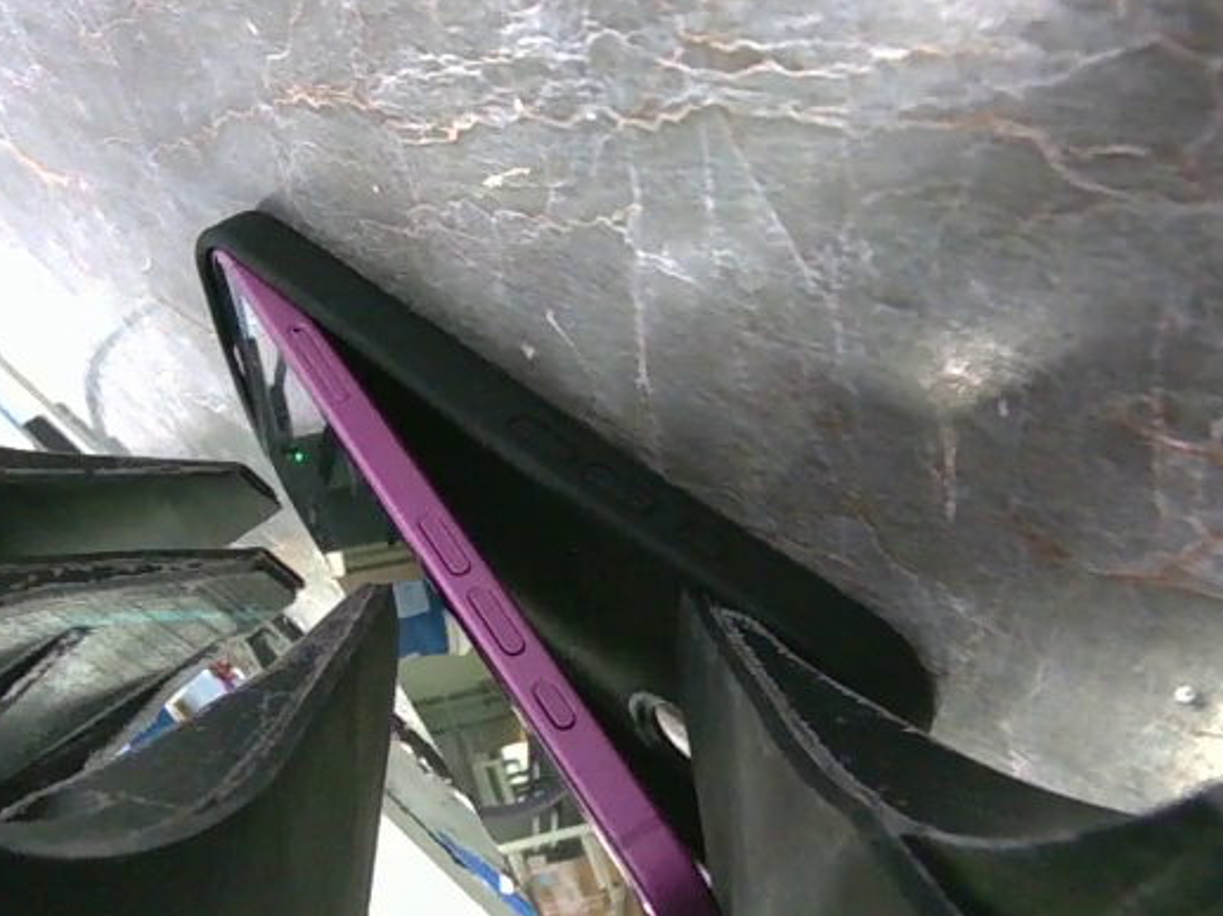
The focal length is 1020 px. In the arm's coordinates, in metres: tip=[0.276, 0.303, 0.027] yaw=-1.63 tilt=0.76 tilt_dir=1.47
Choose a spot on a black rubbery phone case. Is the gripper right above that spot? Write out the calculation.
Black rubbery phone case: pixel (722, 562)
Spot straight below the gripper: (581, 570)
Offset right in the image ≈ 0.019 m
Offset up in the image ≈ 0.014 m
Image right, in the arm's axes = (cos(yaw), sin(yaw)) = (cos(-1.63), sin(-1.63)) = (-0.059, -0.998)
Image up, in the arm's axes = (-sin(yaw), cos(yaw)) = (0.998, -0.059)
Move = offset right × image right + offset up × image up = 0.019 × (-0.059, -0.998) + 0.014 × (0.998, -0.059) = (0.013, -0.020) m
Goal = tip + move = (0.276, 0.303) + (0.013, -0.020) = (0.289, 0.283) m
Distance to move = √(0.013² + (-0.020)²) = 0.024 m
Lined up (within 0.02 m)? 0.024 ≥ 0.02, so no
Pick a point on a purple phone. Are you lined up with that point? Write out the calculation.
Purple phone: pixel (665, 876)
Spot straight below the gripper: (581, 570)
Offset right in the image ≈ 0.038 m
Offset up in the image ≈ 0.003 m
Image right, in the arm's axes = (cos(yaw), sin(yaw)) = (cos(-1.63), sin(-1.63)) = (-0.059, -0.998)
Image up, in the arm's axes = (-sin(yaw), cos(yaw)) = (0.998, -0.059)
Move = offset right × image right + offset up × image up = 0.038 × (-0.059, -0.998) + 0.003 × (0.998, -0.059) = (0.001, -0.038) m
Goal = tip + move = (0.276, 0.303) + (0.001, -0.038) = (0.277, 0.265) m
Distance to move = √(0.001² + (-0.038)²) = 0.038 m
Lined up (within 0.02 m)? 0.038 ≥ 0.02, so no
